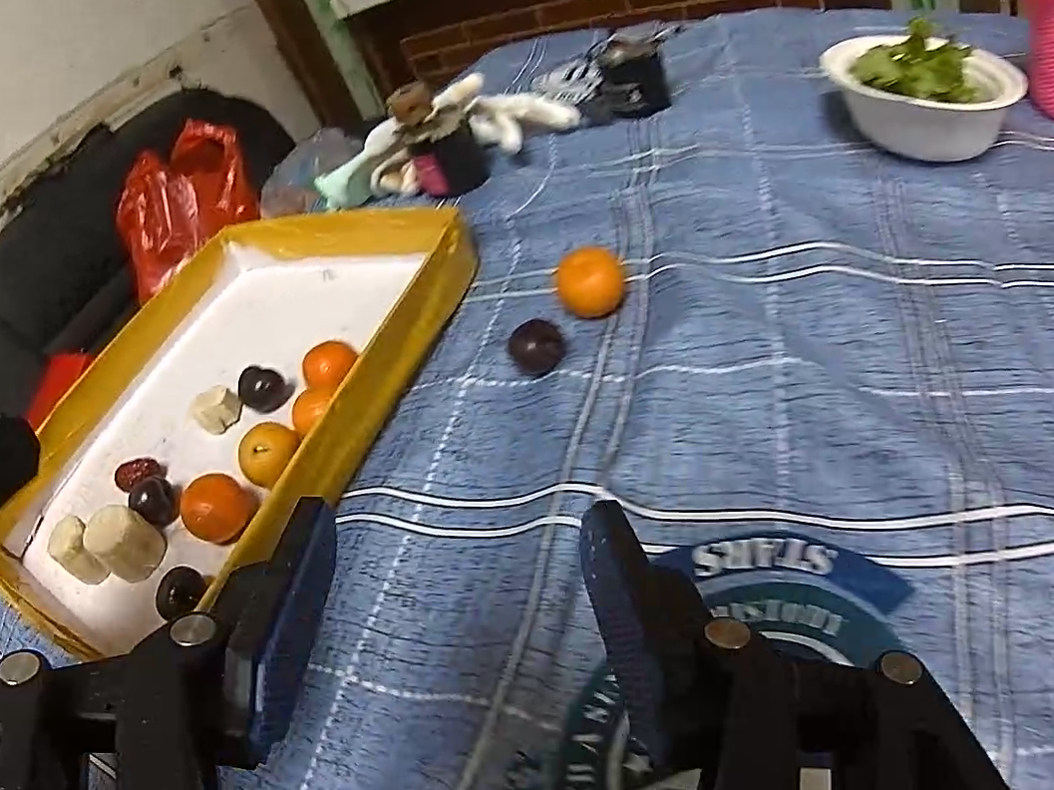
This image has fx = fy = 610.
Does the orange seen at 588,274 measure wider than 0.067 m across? No.
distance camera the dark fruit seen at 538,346 0.288 m.
